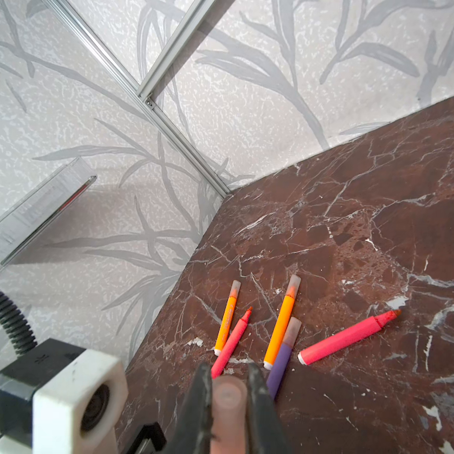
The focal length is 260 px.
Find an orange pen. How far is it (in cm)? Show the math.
Position in the image: (285, 311)
Endpoints: (267, 369), (296, 276)
Apparent span = √((296 - 267)² + (369 - 276)²) = 97 px
Actual span ≈ 13.2 cm
Distance from the camera = focal length · actual span / apparent span = 260 · 13.2 / 97 = 35.4 cm
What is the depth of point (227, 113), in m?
0.70
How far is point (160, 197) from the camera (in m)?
0.79
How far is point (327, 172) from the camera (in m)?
0.54
